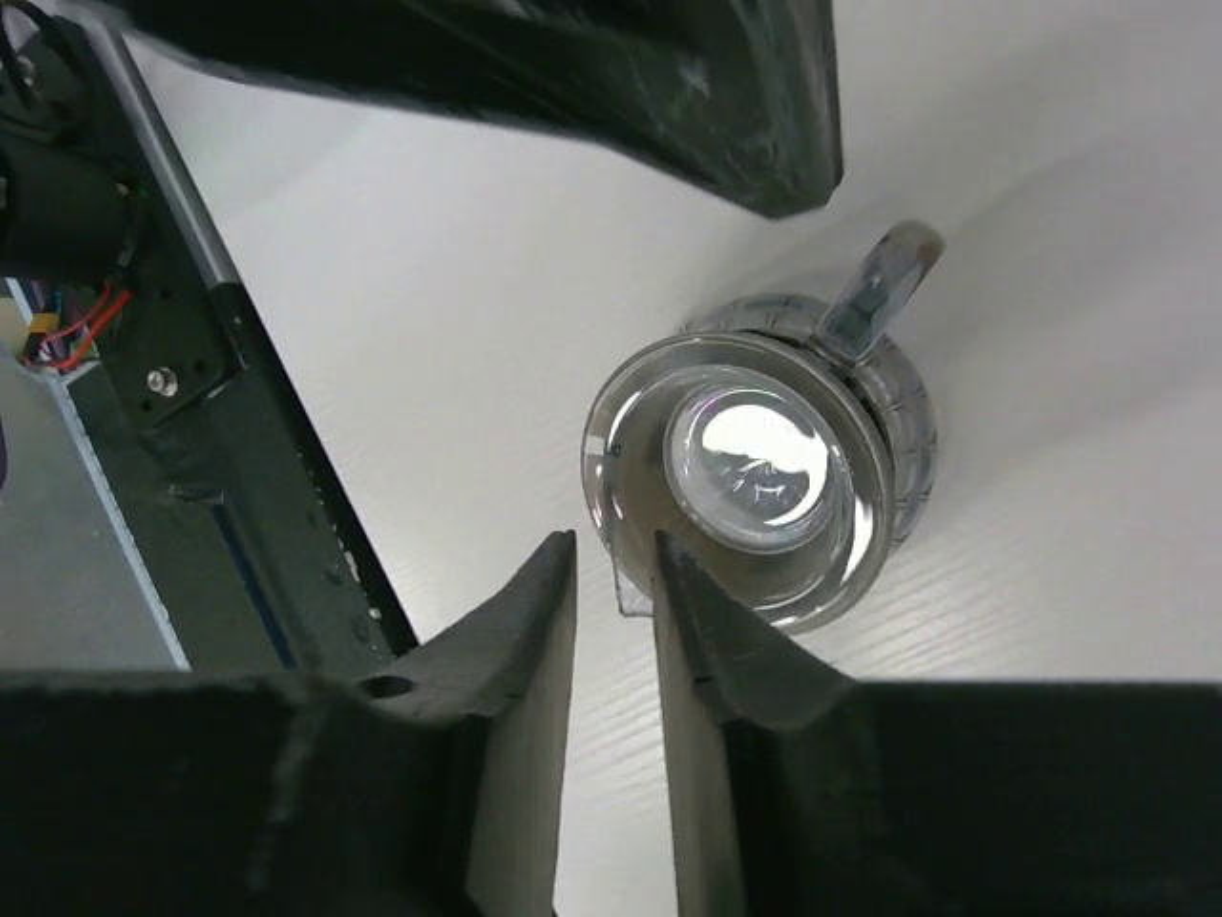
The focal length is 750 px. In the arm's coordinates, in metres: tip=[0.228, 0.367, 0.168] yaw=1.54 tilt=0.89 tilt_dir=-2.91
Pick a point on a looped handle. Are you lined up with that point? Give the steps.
Looped handle: pixel (867, 314)
Spot straight below the gripper: (684, 513)
Gap right in the image ≈ 0.048 m
Gap up in the image ≈ 0.054 m
Image right, in the arm's axes = (cos(yaw), sin(yaw)) = (cos(1.54), sin(1.54)) = (0.031, 1.000)
Image up, in the arm's axes = (-sin(yaw), cos(yaw)) = (-1.000, 0.031)
Move = gap right · image right + gap up · image up = 0.048 · (0.031, 1.000) + 0.054 · (-1.000, 0.031) = (-0.053, 0.050) m
Target = tip + move = (0.228, 0.367) + (-0.053, 0.050) = (0.175, 0.417) m
Length of the move = √((-0.053)² + 0.050²) = 0.073 m
Lined up (within 0.02 m)? 0.073 ≥ 0.02, so no
